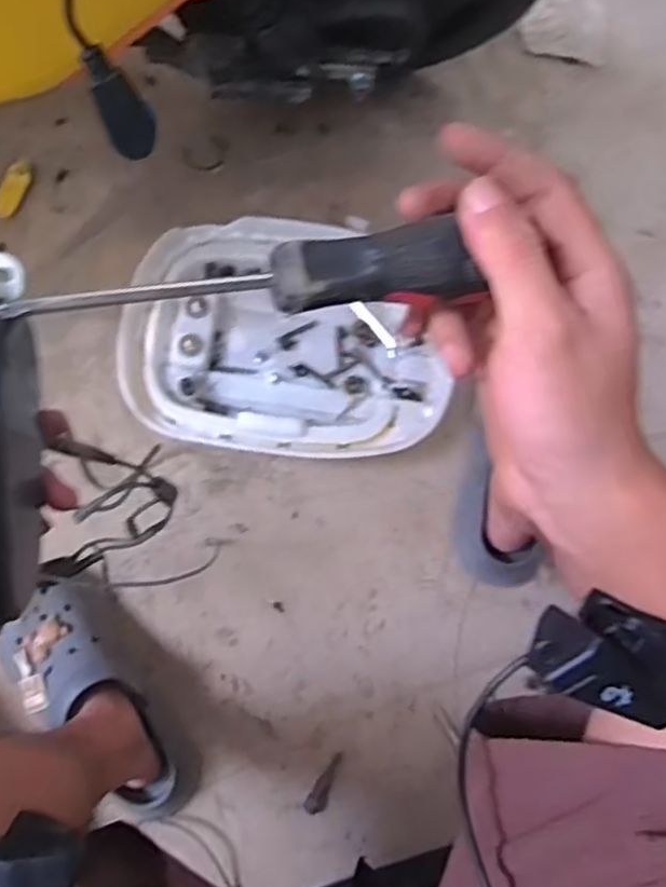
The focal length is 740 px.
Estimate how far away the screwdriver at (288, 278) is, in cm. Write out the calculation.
Edges: (3, 317), (462, 239)
Actual size parallel to the image plane ≈ 17.2 cm
Apparent size = sqrt((462 - 3)^2 + (317 - 239)^2) = 466 px
Depth = focal length * actual size / apparent size = 740 * 17.2 / 466 = 27.3 cm
